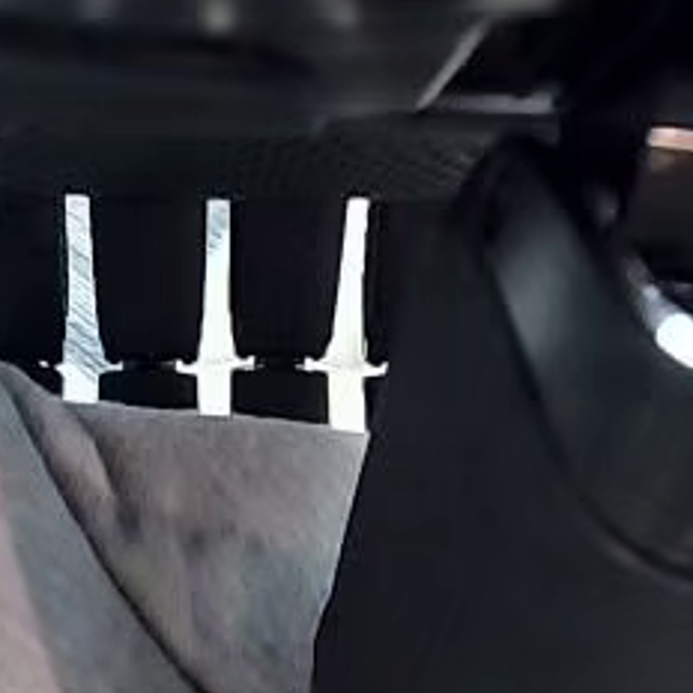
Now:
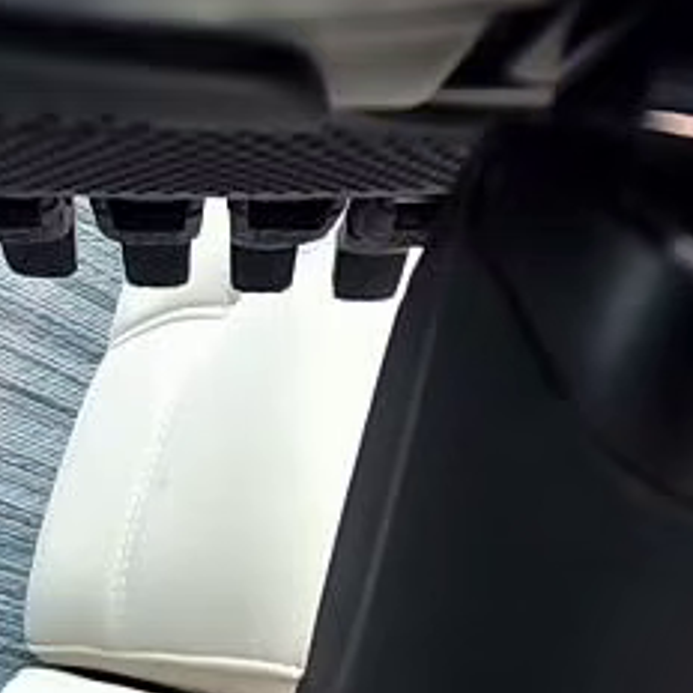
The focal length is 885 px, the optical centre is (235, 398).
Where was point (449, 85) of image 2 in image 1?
on the gripper
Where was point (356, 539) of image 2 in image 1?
on the gripper
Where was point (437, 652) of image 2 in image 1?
on the gripper
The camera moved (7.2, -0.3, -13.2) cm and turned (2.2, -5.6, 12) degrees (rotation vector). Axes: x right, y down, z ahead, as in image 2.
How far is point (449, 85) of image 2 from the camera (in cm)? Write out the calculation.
Match in image 1: it moves with the camera, so can't triangulate
Depth by eye ≈ 5.2 cm
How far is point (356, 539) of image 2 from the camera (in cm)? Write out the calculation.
Match in image 1: it moves with the camera, so can't triangulate
Depth by eye ≈ 6.0 cm
